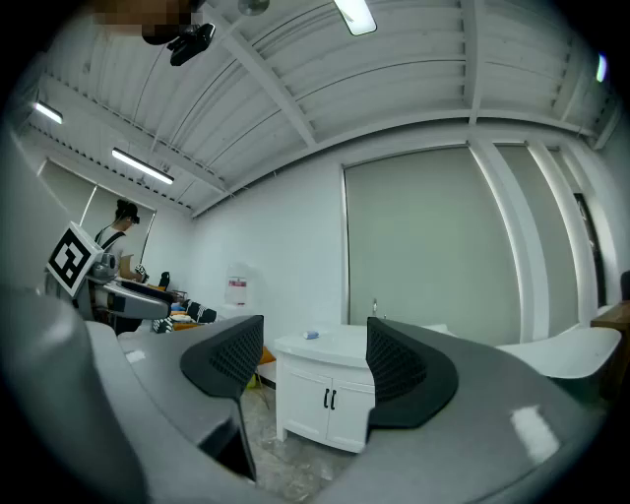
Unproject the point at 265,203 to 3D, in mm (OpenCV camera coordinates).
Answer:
(-689, -607, 1930)

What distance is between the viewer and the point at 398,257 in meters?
1.141

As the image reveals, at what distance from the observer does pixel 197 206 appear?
10.337 ft

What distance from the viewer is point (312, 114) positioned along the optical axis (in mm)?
1295

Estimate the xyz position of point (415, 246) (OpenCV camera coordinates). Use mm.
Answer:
(824, -9, 1092)

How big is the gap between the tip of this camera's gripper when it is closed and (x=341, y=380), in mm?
751

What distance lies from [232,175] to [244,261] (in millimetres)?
1579

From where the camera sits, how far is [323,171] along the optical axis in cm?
159.0

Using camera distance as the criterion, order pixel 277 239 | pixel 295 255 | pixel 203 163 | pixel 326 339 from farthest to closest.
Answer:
pixel 203 163 → pixel 277 239 → pixel 295 255 → pixel 326 339

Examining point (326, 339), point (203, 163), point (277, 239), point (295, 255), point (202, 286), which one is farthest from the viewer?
point (202, 286)

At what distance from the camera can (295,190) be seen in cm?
170.8

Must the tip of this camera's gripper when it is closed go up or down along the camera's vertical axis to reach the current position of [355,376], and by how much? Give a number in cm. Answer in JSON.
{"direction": "down", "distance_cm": 53.9}

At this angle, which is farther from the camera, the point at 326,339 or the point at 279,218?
the point at 279,218

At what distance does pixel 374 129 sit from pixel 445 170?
2.734 feet

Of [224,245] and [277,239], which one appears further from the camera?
[224,245]

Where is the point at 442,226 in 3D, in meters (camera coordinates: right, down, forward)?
(1.061, -0.174, 1.021)

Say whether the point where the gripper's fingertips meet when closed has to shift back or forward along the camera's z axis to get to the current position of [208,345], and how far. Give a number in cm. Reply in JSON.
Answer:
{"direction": "back", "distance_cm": 6.1}

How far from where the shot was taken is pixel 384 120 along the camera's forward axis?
45.45 inches

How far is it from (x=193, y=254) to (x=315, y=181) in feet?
10.721

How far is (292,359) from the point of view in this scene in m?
0.704

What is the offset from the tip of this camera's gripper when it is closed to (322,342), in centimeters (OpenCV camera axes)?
(4.7, 51.6, 70.1)

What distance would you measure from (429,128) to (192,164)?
330.5 centimetres

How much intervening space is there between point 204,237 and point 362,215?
3163 mm

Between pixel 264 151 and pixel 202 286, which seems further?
pixel 202 286

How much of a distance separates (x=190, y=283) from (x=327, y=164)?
11.449 feet

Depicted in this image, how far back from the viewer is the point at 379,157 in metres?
1.455

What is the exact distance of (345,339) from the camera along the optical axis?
917 millimetres
